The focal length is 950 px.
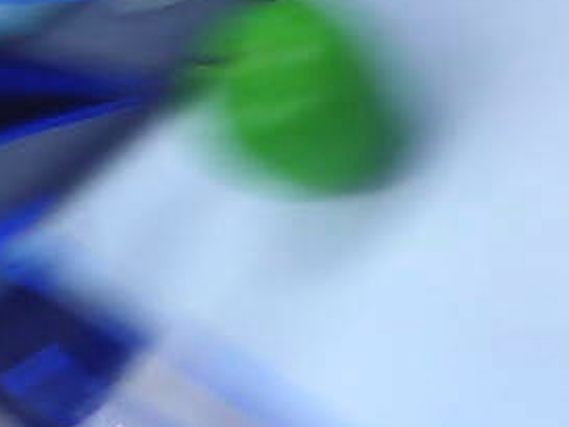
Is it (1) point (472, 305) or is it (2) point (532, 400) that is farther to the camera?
(1) point (472, 305)

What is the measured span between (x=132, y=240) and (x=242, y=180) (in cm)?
7.1

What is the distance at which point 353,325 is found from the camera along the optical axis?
1.187ft

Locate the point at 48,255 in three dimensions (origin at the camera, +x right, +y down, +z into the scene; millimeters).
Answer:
(-124, 22, 526)

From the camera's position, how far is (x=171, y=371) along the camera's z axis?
16.33 inches

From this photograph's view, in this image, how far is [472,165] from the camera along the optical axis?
0.362 metres

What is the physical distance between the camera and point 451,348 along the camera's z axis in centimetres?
32.7

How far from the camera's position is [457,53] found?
1.306 feet

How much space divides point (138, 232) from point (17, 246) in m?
0.092

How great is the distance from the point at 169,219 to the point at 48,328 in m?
0.082

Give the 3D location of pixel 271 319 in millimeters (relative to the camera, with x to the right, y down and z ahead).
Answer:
(-5, 43, 392)

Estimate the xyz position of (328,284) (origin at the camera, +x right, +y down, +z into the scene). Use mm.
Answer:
(18, 28, 382)

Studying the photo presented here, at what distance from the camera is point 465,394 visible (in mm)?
314

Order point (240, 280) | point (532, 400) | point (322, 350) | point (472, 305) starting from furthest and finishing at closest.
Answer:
point (240, 280) > point (322, 350) > point (472, 305) > point (532, 400)

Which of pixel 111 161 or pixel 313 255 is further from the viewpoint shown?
pixel 111 161

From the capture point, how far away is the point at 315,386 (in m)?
0.360

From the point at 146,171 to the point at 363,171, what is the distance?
0.167 meters

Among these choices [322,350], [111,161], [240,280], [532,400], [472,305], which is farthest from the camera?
[111,161]

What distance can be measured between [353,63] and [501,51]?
2.77 inches

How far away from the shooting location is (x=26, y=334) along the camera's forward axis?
19.67 inches

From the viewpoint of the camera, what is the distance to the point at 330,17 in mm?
358

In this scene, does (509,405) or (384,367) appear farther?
(384,367)

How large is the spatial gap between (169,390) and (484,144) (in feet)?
0.549
